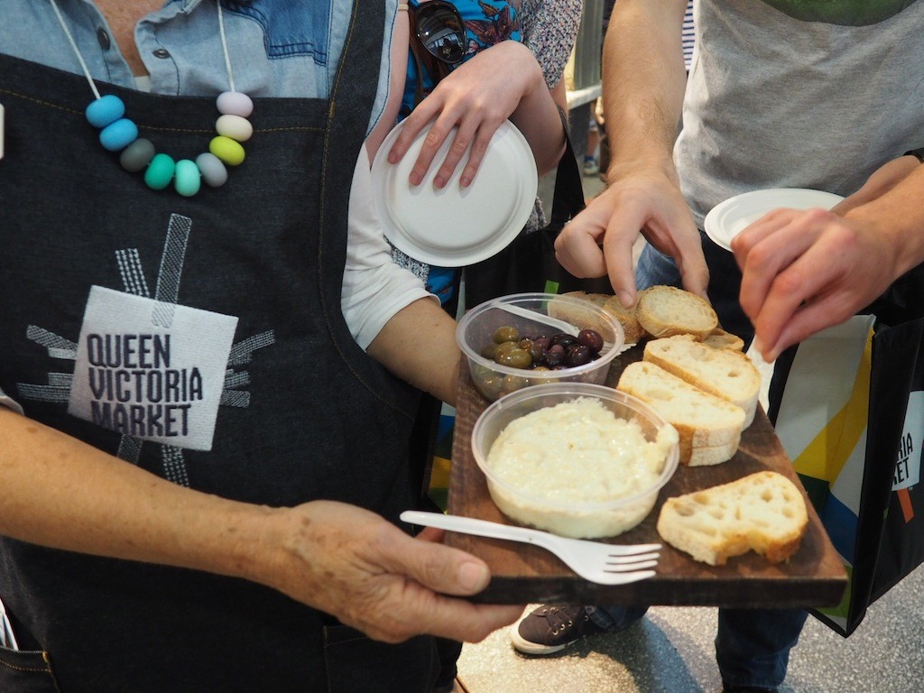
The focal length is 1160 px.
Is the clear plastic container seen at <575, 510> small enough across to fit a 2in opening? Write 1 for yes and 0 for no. 0
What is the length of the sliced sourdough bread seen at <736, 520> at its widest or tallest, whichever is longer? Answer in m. 0.090
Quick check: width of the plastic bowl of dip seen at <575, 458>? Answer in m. 0.132
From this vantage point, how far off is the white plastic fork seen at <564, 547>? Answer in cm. 69.0
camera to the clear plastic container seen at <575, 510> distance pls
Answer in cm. 69.0
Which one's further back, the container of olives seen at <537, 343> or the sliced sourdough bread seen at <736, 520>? container of olives
